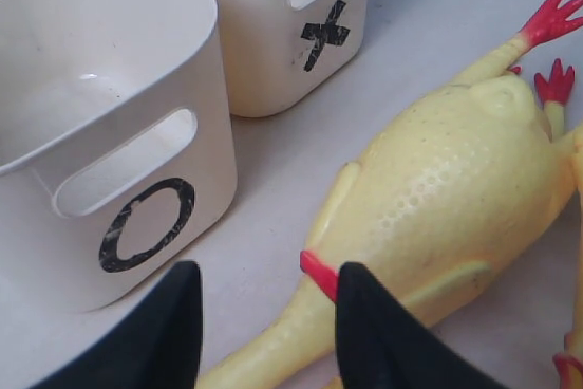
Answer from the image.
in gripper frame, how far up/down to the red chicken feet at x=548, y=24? The up/down move of the end effector in its own frame that lines it up with the red chicken feet at x=548, y=24 is 3.9 cm up.
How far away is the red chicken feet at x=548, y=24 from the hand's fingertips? The Euclidean distance from the gripper fingertips to the red chicken feet at x=548, y=24 is 26.3 cm.
